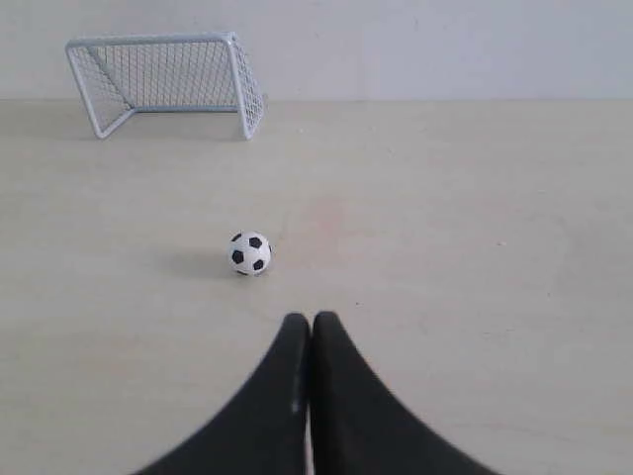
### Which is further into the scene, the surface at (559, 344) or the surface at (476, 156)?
the surface at (476, 156)

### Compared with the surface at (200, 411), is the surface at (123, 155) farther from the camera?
yep

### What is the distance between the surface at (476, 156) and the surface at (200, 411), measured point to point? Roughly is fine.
376 millimeters

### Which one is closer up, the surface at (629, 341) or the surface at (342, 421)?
the surface at (342, 421)

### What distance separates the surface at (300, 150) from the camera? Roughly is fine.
570 millimeters

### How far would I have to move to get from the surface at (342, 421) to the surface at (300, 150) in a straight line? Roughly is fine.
510 millimeters

